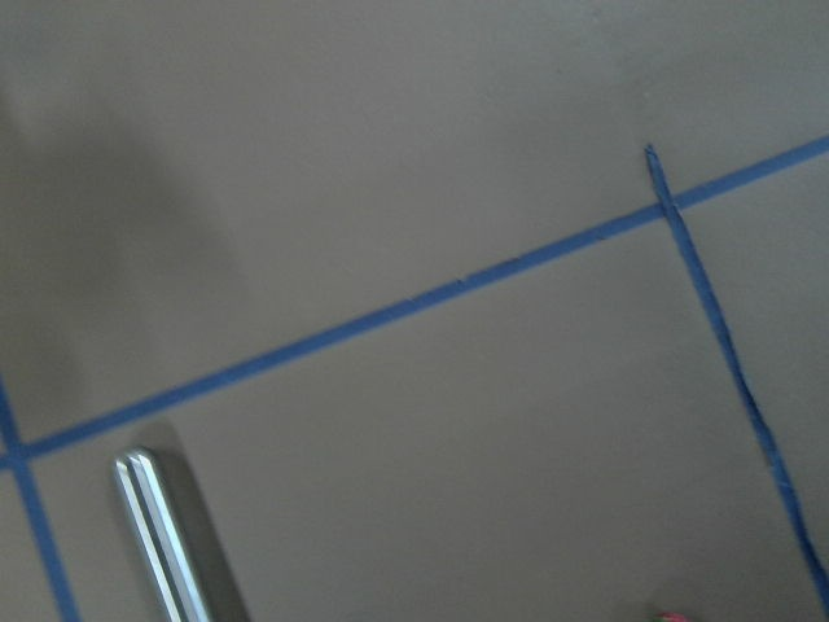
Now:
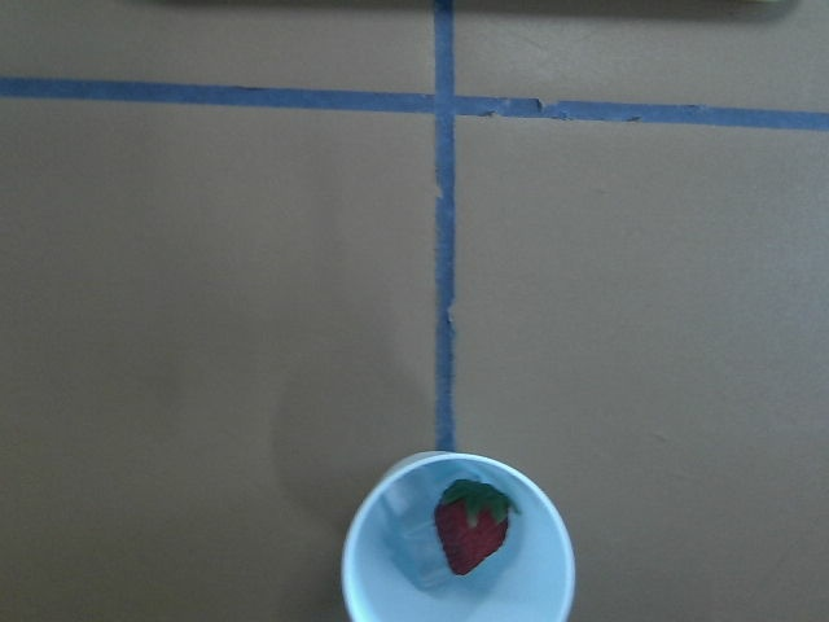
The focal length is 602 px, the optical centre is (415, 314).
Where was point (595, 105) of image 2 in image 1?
out of view
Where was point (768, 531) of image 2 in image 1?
out of view
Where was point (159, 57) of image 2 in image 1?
out of view
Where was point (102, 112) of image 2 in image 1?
out of view
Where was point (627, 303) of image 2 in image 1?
out of view
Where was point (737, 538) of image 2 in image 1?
out of view
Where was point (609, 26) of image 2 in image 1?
out of view
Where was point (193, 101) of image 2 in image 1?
out of view
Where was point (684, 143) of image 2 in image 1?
out of view
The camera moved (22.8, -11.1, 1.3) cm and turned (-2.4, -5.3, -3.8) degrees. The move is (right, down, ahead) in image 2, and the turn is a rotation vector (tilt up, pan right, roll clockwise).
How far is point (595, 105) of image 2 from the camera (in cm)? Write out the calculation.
Match in image 1: out of view, so can't triangulate
Estimated depth ≈ 33.3 cm
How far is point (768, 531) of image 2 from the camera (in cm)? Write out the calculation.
Match in image 1: out of view, so can't triangulate
Estimated depth ≈ 32.8 cm
